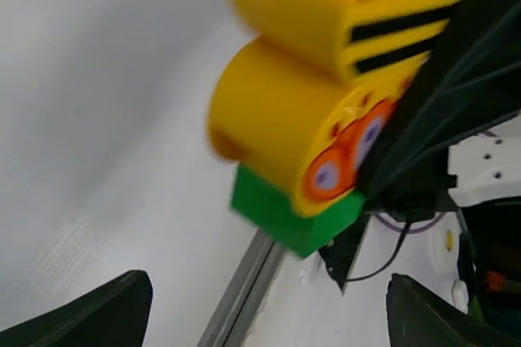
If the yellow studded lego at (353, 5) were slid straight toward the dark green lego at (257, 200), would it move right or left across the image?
left
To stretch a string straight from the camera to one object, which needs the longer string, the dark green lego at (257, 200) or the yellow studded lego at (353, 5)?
the dark green lego
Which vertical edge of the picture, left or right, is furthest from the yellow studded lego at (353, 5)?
left
